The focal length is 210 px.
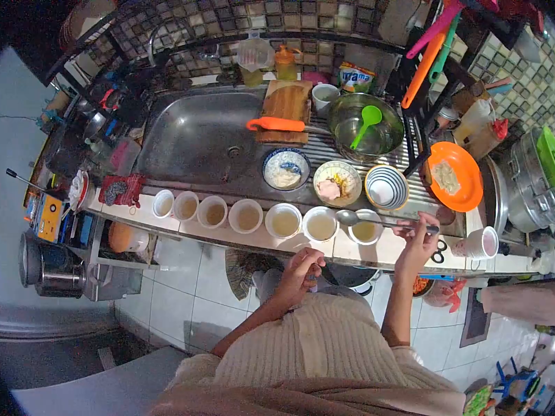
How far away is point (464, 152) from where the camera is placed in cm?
43.5

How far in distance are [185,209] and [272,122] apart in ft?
0.88

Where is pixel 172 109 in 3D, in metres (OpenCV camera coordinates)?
(-0.437, -0.409, 0.738)

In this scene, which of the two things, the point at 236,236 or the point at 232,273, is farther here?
the point at 232,273

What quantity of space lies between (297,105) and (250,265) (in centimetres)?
103.9

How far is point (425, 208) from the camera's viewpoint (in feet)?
1.55

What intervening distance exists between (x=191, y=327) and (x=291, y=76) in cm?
159.3

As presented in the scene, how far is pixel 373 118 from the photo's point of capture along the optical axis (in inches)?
19.87

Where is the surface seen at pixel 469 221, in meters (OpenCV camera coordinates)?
(0.560, 0.035, 0.435)

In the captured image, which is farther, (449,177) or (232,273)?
(232,273)

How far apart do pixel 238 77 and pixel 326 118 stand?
0.37 m

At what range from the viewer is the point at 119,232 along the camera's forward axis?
1.15 m

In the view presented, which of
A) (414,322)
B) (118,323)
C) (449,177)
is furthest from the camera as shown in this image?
(118,323)

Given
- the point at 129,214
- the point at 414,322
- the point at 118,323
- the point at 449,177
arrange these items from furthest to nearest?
the point at 118,323 → the point at 414,322 → the point at 129,214 → the point at 449,177

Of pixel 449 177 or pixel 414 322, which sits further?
pixel 414 322

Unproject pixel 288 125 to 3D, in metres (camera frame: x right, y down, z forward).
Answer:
(0.021, -0.168, 0.409)

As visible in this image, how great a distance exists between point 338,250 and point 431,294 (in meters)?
1.18

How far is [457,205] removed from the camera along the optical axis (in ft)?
1.47

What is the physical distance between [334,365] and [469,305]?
1746 mm

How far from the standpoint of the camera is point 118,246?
3.665 feet

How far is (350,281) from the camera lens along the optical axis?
41.19 inches

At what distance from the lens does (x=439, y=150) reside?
1.552 feet

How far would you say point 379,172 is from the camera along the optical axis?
0.47 meters
